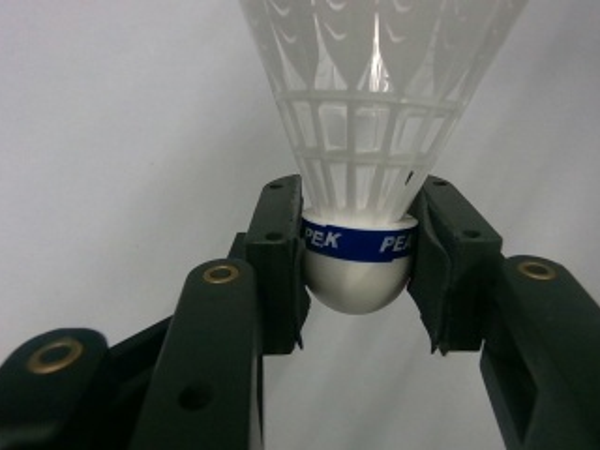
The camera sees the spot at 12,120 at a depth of 18.9 cm.
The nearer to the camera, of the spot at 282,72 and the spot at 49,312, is the spot at 282,72.
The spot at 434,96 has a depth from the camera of 7.4 cm.
